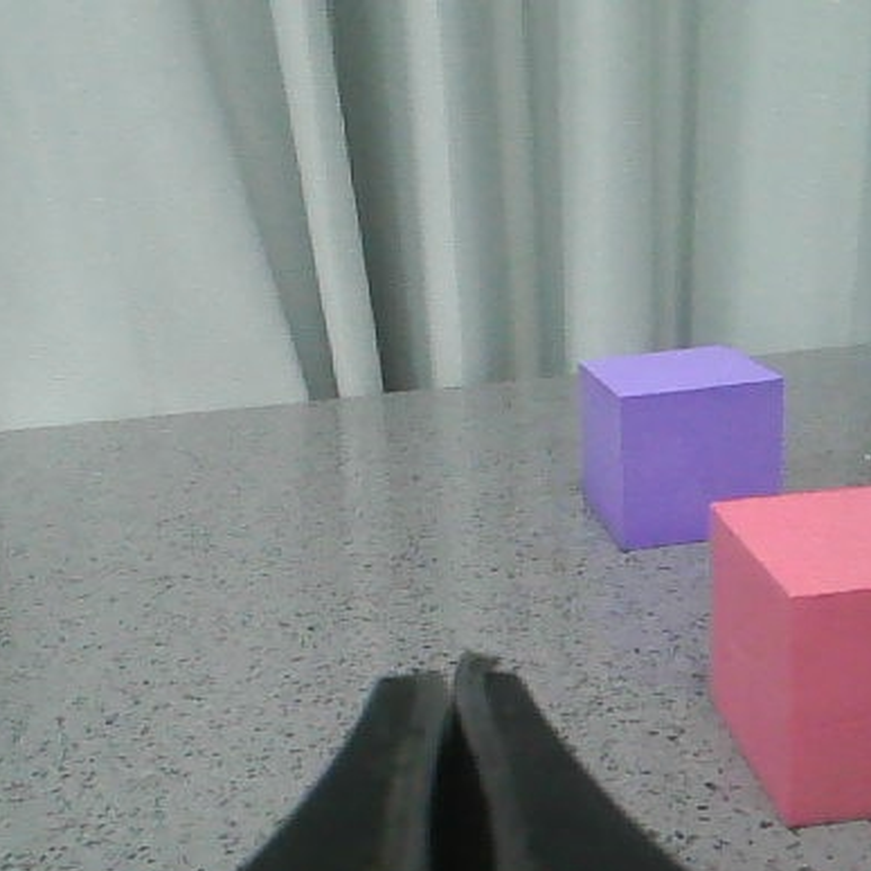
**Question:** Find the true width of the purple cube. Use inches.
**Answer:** 3.0 in

